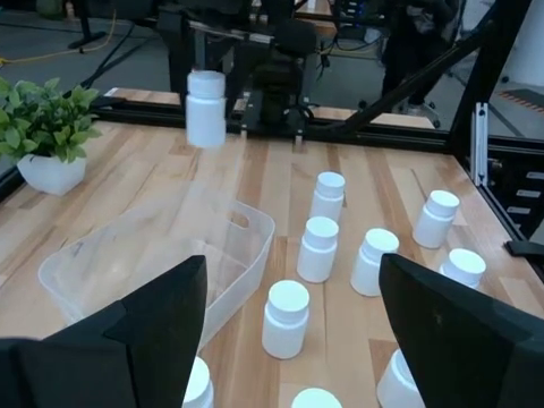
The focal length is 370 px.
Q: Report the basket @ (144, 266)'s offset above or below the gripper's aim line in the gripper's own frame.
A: Move the gripper 156 mm down.
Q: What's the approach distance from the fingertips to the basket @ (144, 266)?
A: Looks like 283 mm.
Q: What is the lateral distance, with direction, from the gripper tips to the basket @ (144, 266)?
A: Around 152 mm left.
